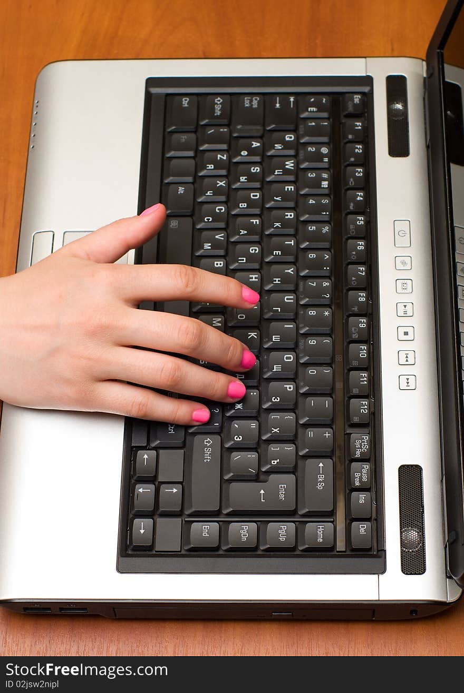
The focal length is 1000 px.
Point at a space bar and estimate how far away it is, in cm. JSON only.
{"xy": [175, 255], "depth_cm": 68.8}
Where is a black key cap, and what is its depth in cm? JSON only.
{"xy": [203, 475], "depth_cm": 63.7}
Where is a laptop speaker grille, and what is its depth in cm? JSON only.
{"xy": [412, 520], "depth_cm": 63.4}
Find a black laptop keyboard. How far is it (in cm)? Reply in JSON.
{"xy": [297, 332], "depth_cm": 66.6}
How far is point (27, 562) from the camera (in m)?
0.627
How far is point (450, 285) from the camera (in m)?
0.656
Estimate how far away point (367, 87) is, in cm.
72.4
